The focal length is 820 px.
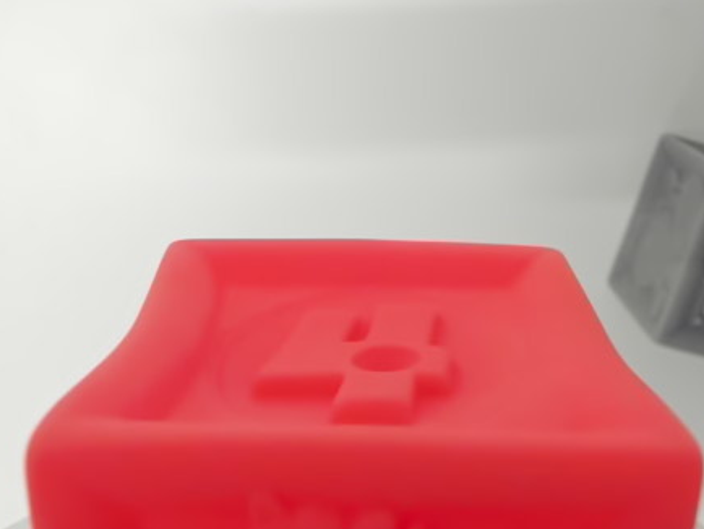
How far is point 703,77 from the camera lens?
0.876 ft

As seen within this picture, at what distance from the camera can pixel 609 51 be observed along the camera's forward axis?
10.46 inches

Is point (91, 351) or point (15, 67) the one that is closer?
point (15, 67)

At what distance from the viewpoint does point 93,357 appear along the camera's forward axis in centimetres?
30.7

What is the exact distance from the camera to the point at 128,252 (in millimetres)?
294

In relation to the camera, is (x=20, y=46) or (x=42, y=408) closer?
(x=20, y=46)

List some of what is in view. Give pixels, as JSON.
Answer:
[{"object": "red cube", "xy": [369, 453]}]

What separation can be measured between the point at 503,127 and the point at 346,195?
0.059m

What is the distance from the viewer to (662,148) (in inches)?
10.60

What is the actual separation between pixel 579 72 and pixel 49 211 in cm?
18.7

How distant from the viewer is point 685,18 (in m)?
0.262

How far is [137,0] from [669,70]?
175 millimetres

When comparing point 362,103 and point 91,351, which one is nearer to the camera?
point 362,103

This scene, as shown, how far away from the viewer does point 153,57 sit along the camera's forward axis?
0.895ft

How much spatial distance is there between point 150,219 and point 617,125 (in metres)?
0.164

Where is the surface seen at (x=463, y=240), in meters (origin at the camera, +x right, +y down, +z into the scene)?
(0.040, -0.008, 0.293)

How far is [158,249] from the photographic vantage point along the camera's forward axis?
0.293 meters

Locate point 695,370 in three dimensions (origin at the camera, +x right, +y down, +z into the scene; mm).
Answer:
(126, 39, 300)
